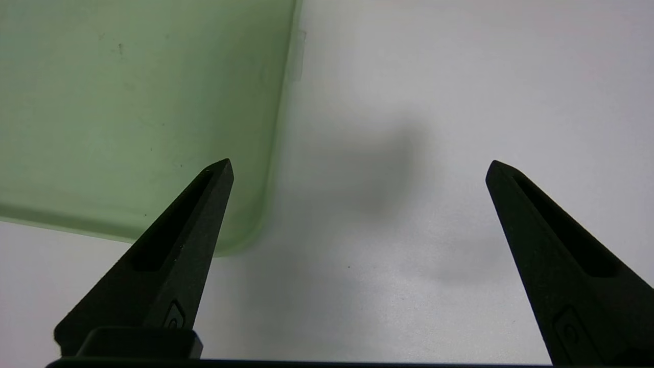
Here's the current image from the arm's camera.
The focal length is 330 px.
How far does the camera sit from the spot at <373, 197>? Around 204 millimeters.
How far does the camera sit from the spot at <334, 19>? Around 209 millimeters.
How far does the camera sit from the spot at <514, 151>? Around 203 millimeters.
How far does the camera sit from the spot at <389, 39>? Around 207 millimeters.
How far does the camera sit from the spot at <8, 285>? Around 207 millimeters.
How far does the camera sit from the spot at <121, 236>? Around 205 millimeters.
